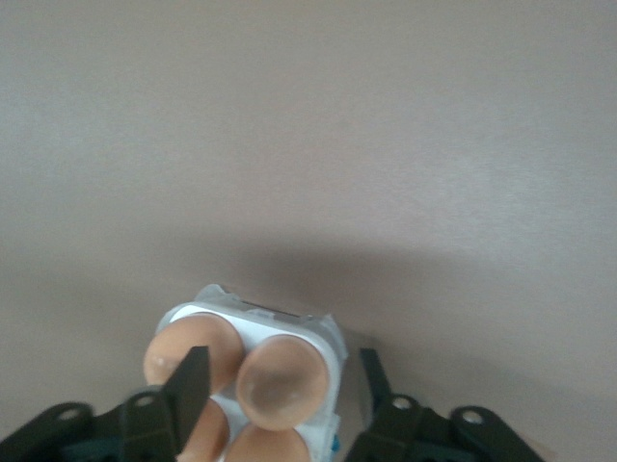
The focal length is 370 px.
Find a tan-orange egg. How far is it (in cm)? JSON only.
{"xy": [281, 385], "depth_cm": 16.6}
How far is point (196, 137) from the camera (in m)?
0.234
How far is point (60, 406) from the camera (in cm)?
10.9
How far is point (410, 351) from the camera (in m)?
0.204
